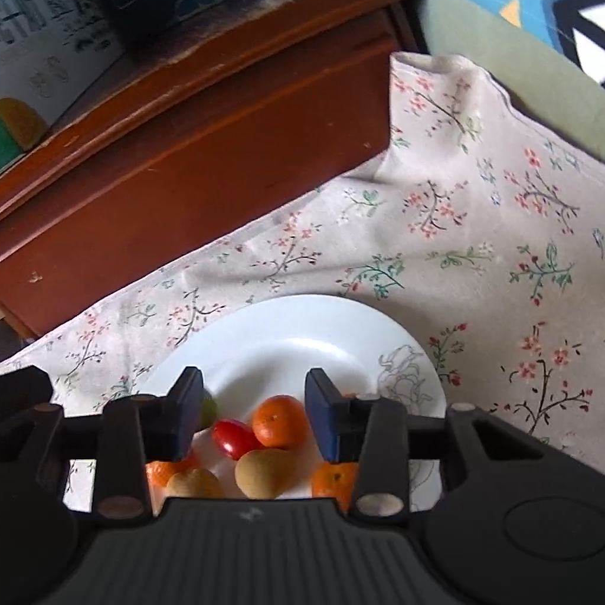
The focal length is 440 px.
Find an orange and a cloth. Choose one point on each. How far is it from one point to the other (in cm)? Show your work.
Orange: at (278, 419), depth: about 21.5 cm
Cloth: at (520, 262), depth: about 22.6 cm
Gap in the image plane: about 16.7 cm
Depth gap = 22.6 - 21.5 = 1.1 cm
Straight-line distance = sqrt(gap in the image plane^2 + depth gap^2) = sqrt(16.7^2 + 1.1^2) = 16.7 cm
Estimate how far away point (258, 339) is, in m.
0.284
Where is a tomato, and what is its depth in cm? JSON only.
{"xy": [231, 437], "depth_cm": 22.8}
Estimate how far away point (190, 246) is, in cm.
38.2
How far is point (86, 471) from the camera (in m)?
0.282
